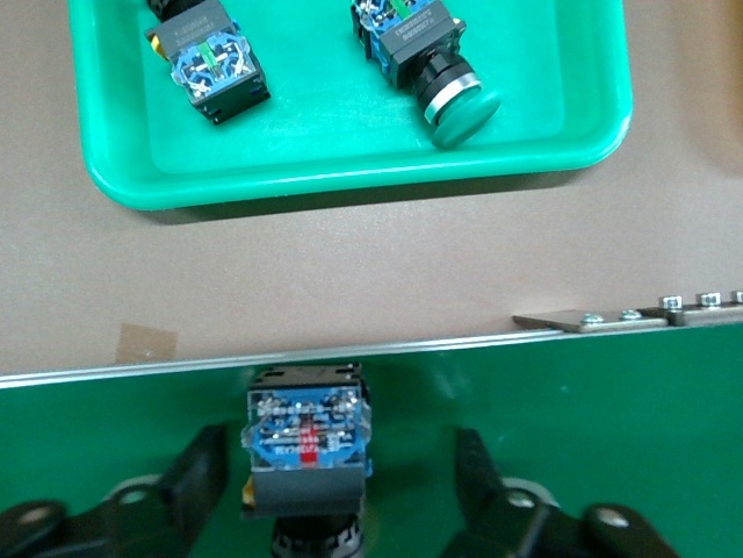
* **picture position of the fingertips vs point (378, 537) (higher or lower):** Higher.
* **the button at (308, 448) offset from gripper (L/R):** Left by 0.8 cm.
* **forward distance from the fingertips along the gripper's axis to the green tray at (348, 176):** 5.1 cm.
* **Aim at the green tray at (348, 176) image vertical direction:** Up.
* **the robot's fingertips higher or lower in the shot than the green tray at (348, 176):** Lower.
